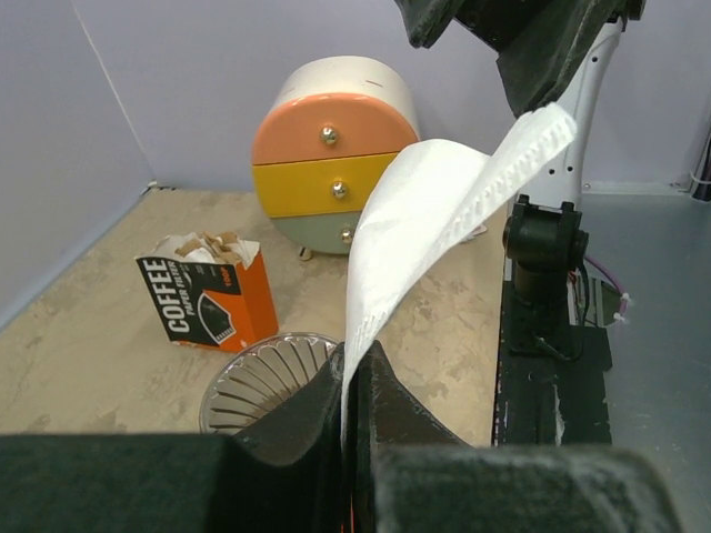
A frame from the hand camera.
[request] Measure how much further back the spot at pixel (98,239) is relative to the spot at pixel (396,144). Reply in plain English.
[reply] It's 31 centimeters deeper.
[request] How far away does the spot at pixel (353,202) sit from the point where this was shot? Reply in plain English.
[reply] I'd estimate 65 centimeters.
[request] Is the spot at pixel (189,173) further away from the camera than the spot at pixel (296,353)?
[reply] Yes
